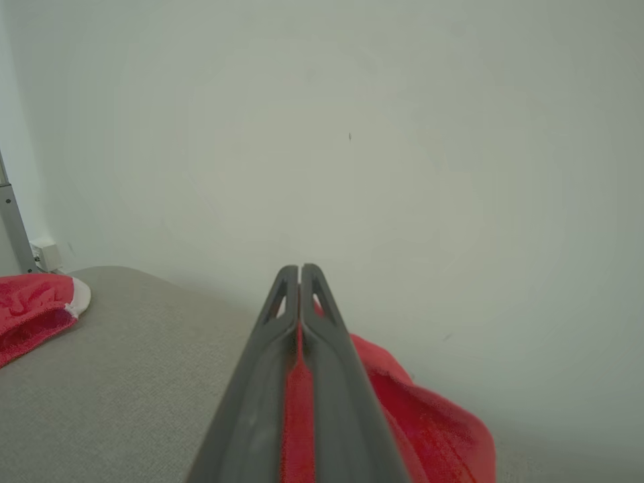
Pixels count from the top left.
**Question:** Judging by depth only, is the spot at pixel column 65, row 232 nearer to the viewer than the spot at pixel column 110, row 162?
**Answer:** no

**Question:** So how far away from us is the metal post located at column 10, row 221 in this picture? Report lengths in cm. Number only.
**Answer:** 85.0

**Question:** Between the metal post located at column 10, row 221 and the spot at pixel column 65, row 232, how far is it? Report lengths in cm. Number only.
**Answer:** 16.6

